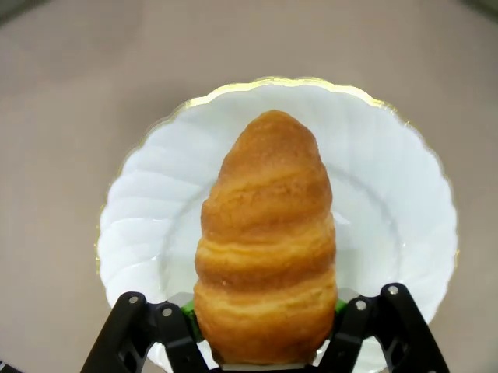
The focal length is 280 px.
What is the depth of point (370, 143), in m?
0.13
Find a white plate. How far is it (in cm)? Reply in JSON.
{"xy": [394, 214], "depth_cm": 13.7}
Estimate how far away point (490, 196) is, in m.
0.14
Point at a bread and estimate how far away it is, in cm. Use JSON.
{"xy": [265, 291], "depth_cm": 9.2}
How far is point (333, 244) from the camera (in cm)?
10.3
